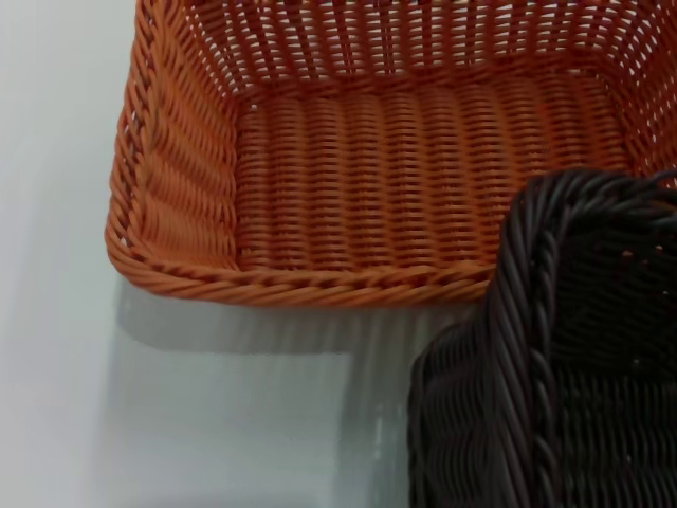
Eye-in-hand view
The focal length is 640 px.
From where this photo was taken, how far away is pixel (80, 234), in millimetres? No need to be exact. Spell it out.
Answer: three hundred ninety-eight millimetres
From where this photo was taken, how far away is pixel (648, 160), in millimetres? No need to be exact. Spell it out.
Answer: three hundred sixty-four millimetres
From where this photo was taken, how far away is pixel (412, 198), in millimetres? No need to be exact. Spell it out.
Answer: three hundred eighty-three millimetres
From where this photo was taken, how far away is pixel (507, 86), in millimetres? No need to be exact. Spell it out.
Answer: four hundred eleven millimetres
From where this photo was taken, how far away is pixel (490, 36), in millimetres? No need to be exact. Spell it out.
Answer: three hundred ninety-eight millimetres
From where this photo was taken, how far away is pixel (422, 180), in millimetres? No need to be exact. Spell it out.
Answer: three hundred eighty-eight millimetres
Give me the range from the camera to pixel (73, 91). (in millimetres) No need to be exact. Spell it out.
Answer: four hundred forty-five millimetres
